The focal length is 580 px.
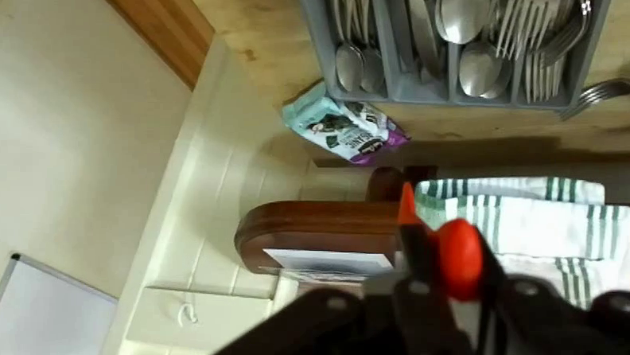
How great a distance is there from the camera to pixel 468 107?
620 millimetres

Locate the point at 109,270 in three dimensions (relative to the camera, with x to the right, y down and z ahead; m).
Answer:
(-0.706, 0.320, 2.016)

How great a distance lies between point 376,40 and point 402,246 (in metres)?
0.475

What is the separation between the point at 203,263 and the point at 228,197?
0.413 ft

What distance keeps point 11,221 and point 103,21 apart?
0.785 metres

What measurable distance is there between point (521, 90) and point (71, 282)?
1685 millimetres

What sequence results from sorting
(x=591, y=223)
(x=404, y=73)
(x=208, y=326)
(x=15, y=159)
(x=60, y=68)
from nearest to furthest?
(x=591, y=223) < (x=404, y=73) < (x=208, y=326) < (x=15, y=159) < (x=60, y=68)

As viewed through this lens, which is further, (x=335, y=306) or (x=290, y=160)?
(x=290, y=160)

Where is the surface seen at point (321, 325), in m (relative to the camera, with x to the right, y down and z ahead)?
(0.001, 0.028, 0.111)

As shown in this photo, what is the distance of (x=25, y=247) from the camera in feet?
5.733

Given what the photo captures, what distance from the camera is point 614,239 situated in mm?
572

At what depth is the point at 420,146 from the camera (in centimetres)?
78.9

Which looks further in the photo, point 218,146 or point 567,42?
point 218,146

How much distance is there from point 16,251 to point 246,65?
1.330 meters

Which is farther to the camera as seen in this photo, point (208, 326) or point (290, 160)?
point (290, 160)

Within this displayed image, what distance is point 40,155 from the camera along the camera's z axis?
5.974 feet

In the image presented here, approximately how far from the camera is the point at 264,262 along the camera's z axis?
83.7cm

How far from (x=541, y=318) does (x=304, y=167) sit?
0.876 m

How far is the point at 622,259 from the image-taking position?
0.582m

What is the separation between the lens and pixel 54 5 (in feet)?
6.261

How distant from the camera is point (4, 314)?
1.678m

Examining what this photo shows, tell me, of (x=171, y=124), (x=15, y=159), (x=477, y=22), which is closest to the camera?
(x=477, y=22)

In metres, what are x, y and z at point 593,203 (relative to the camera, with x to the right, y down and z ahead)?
(0.278, 0.026, 0.575)
